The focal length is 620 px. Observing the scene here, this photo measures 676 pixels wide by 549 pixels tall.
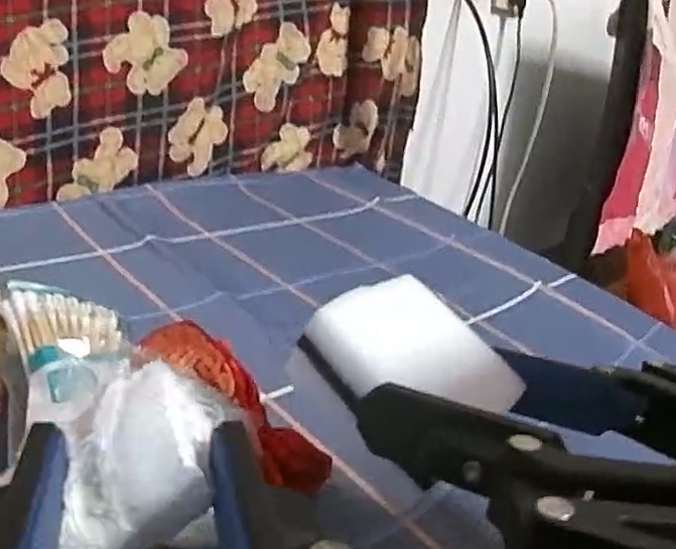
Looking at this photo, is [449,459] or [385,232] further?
[385,232]

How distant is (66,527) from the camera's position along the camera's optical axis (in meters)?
0.104

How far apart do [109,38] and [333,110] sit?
0.913 feet

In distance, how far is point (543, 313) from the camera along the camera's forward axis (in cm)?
43.2

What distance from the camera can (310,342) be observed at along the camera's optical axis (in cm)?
16.9

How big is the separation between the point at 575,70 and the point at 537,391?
0.985 meters

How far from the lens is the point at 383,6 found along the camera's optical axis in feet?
2.021

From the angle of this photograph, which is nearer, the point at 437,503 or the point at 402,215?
the point at 437,503

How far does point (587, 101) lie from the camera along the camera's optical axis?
1.066 m

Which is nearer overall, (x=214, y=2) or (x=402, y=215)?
(x=214, y=2)

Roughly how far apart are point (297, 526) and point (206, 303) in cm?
27.8

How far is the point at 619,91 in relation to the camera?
0.807 m

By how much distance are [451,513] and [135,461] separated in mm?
168

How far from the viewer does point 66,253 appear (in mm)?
387

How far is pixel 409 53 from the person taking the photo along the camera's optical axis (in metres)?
0.679

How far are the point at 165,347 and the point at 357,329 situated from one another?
113mm

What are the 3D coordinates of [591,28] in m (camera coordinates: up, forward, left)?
(0.436, 1.018, -0.503)

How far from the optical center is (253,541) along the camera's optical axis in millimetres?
83

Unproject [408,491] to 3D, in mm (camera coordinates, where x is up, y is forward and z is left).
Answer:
(-88, 246, -33)

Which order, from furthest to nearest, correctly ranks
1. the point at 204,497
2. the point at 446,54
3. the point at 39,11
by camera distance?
the point at 446,54
the point at 39,11
the point at 204,497

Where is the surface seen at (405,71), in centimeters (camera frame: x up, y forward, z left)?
(22.9, 68.5, -8.8)

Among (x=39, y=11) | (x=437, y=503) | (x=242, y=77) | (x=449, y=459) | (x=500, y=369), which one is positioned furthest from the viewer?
(x=242, y=77)

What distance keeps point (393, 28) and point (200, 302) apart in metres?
0.421
